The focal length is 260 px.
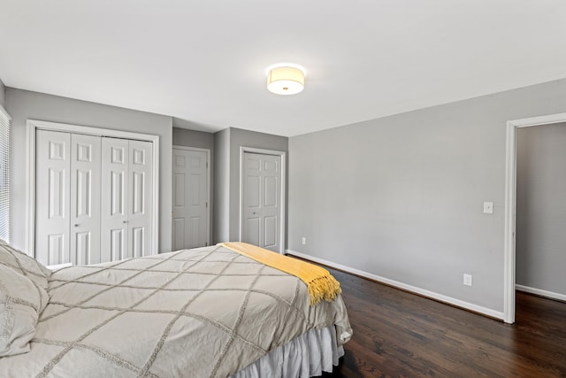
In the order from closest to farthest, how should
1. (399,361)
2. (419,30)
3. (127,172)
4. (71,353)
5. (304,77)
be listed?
1. (71,353)
2. (419,30)
3. (399,361)
4. (304,77)
5. (127,172)

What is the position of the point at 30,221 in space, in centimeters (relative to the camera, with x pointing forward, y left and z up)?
(280, 269, -35)

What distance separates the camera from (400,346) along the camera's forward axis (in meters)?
2.20

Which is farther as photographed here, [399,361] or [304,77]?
[304,77]

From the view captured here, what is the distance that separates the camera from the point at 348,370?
1912mm

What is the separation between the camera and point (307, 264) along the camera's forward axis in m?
2.20

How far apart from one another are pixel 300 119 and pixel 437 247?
2.46 metres

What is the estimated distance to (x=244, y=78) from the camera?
2422 mm

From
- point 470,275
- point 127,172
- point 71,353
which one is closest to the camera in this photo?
point 71,353

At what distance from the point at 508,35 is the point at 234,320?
8.07 ft

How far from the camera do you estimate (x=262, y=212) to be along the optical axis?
4.86 metres

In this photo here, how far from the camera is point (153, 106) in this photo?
3289 mm

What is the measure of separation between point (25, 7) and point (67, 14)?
205mm

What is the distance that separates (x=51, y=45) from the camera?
1.90 m

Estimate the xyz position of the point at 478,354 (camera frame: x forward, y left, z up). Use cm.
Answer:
(210, -155, -132)

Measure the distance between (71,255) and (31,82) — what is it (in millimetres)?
1883

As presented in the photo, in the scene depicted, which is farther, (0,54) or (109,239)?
(109,239)

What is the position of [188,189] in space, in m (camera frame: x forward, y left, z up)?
(4.57, 1.64, -0.02)

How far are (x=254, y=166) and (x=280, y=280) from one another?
3.13 metres

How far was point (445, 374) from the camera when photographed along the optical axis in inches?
73.9

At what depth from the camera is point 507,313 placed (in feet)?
8.57

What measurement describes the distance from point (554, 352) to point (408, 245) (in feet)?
5.04

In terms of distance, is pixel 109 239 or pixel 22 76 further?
pixel 109 239
